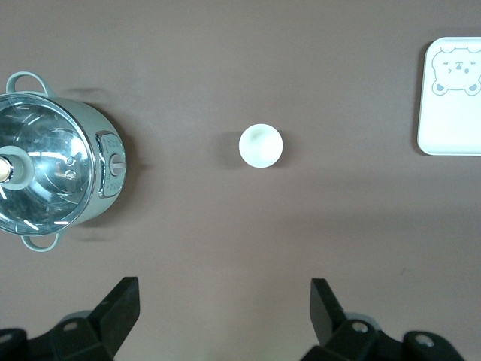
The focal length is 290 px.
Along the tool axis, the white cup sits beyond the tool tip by 14.2 inches.
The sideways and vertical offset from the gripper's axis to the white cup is 1.6 inches right and 4.1 inches up.
